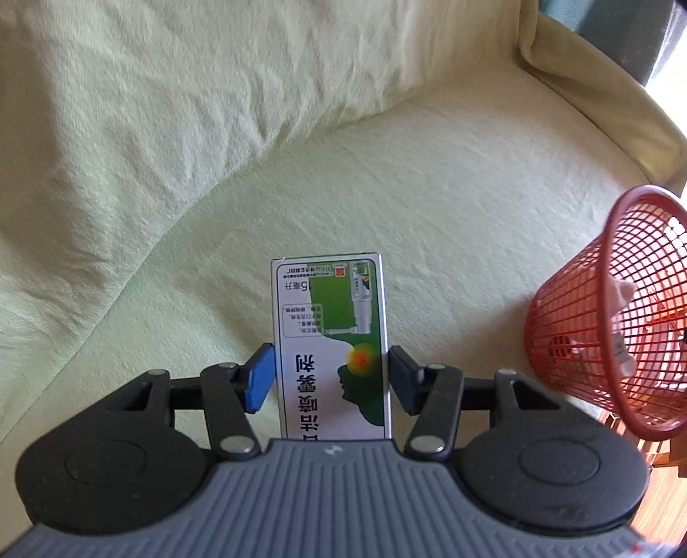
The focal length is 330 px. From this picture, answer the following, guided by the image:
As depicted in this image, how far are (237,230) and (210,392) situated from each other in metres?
0.329

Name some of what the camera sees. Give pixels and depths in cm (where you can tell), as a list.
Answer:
- red mesh basket (612,319)
- sofa seat (429,206): 39.5 cm

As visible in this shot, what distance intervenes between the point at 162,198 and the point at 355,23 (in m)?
0.255

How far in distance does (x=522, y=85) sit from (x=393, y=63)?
1.309 feet

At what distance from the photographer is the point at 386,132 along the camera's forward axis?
17.19 inches

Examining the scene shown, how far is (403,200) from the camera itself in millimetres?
397

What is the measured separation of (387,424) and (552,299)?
0.768 ft

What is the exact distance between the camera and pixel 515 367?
319 mm

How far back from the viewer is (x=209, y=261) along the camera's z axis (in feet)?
1.211

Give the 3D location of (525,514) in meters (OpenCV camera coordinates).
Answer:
(0.032, 0.041, 0.038)

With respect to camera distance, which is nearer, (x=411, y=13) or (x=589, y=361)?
(x=589, y=361)

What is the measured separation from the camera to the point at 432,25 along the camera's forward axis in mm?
301

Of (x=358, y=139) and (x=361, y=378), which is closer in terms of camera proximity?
(x=361, y=378)

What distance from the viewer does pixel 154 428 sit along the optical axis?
0.194 ft

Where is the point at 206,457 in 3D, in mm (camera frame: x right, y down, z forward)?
(-28, 37, 55)

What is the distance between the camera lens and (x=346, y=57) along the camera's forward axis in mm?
282

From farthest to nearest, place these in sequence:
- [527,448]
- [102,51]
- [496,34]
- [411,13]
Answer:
[496,34], [411,13], [102,51], [527,448]

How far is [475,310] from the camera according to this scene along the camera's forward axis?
13.60 inches
